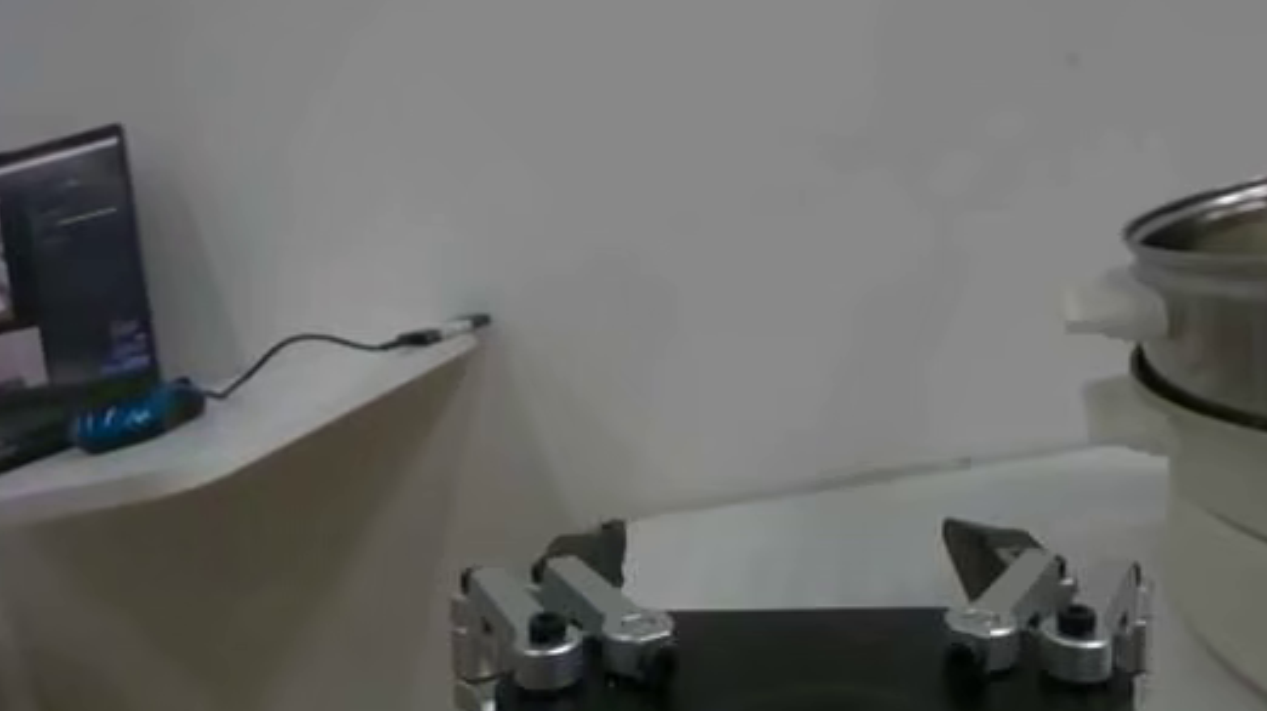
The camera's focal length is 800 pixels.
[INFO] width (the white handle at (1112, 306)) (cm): 4.6
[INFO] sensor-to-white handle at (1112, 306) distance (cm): 38.9
